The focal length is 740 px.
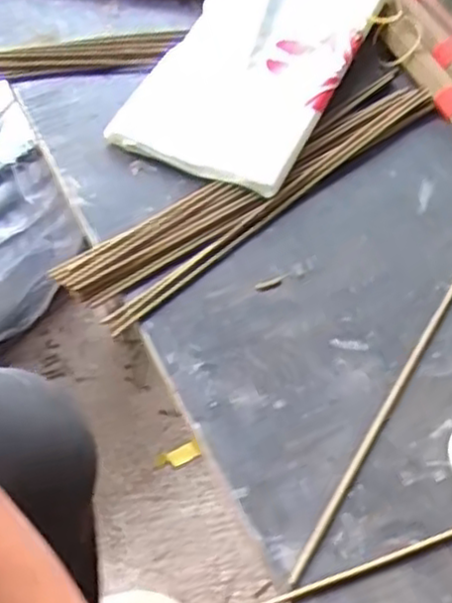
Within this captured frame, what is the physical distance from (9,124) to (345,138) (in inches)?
17.16

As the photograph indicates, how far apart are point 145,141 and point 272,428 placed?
225mm

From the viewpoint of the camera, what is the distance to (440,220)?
50.3 cm

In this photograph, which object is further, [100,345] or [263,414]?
[100,345]

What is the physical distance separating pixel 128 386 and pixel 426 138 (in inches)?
19.93

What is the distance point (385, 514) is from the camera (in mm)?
384

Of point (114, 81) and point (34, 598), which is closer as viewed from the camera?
point (34, 598)

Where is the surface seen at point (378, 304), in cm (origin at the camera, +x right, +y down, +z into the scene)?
(9.4, 0.2, 45.6)

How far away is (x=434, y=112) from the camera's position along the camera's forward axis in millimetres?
556

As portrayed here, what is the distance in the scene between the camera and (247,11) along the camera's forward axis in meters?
0.579

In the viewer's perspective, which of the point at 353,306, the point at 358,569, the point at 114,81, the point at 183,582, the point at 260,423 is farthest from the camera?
the point at 183,582

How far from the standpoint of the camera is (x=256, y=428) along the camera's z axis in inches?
16.09

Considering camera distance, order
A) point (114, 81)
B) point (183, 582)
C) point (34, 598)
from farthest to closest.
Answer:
point (183, 582) > point (114, 81) > point (34, 598)

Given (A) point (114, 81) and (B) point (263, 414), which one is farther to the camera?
(A) point (114, 81)

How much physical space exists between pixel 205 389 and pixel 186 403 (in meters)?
0.014

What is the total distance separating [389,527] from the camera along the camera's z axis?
38.0cm

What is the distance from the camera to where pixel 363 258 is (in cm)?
47.1

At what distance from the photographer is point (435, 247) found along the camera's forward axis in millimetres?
489

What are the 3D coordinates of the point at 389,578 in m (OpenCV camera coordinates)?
(0.081, 0.137, 0.365)

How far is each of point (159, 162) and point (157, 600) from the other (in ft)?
1.485

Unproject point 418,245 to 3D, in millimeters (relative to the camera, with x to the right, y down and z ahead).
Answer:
(127, -37, 486)

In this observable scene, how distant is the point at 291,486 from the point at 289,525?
0.068 feet

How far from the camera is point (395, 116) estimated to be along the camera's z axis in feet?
1.818
